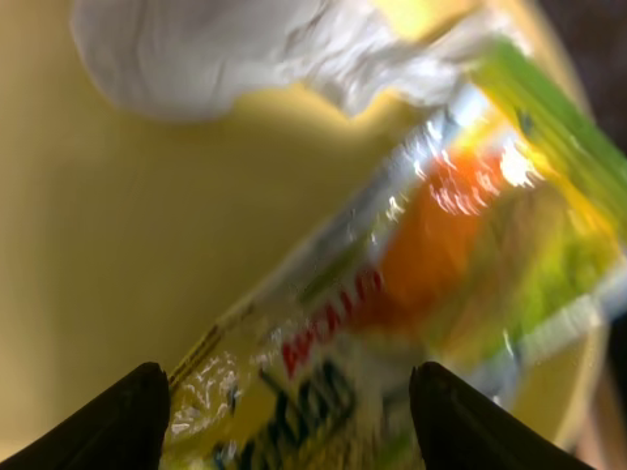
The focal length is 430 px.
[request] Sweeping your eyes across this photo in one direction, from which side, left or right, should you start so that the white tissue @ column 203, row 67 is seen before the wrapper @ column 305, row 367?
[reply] left
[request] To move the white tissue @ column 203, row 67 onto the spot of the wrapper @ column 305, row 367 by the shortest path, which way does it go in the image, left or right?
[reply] right
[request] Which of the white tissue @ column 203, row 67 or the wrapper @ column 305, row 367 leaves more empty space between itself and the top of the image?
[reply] the wrapper
